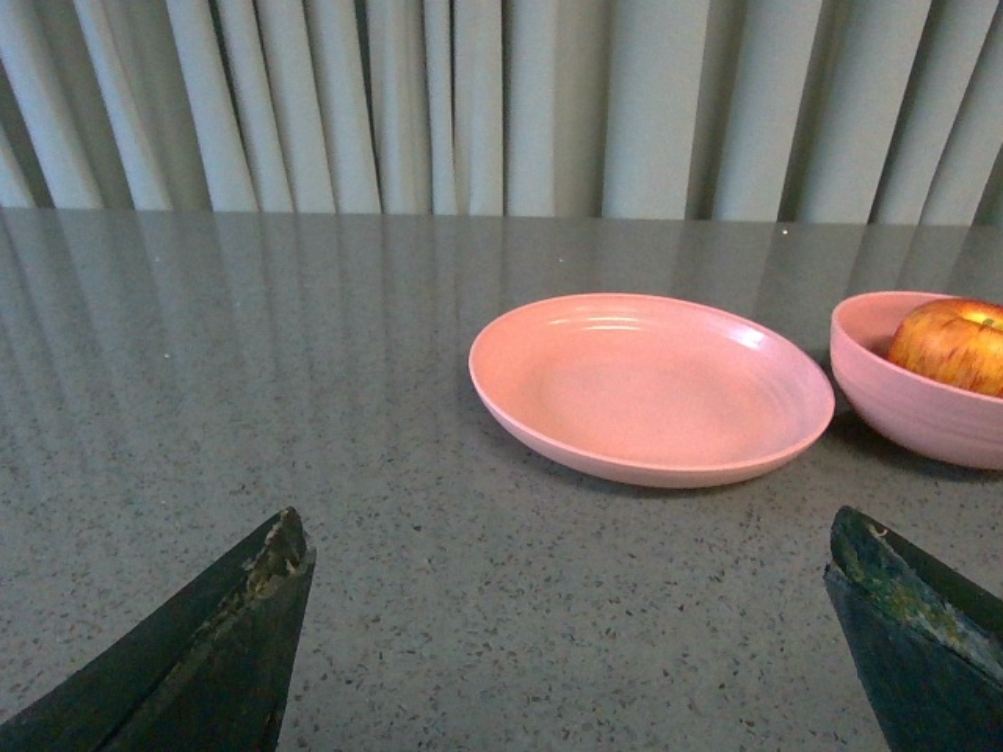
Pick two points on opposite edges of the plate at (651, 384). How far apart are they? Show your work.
Physical size ~ 18.0 cm
Edge pixels: (469, 367), (832, 415)
Apparent size = sqrt((832 - 469)**2 + (415 - 367)**2) = 366 px
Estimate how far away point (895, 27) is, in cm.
59.8
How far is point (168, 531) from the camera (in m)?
0.26
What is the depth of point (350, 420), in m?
0.34
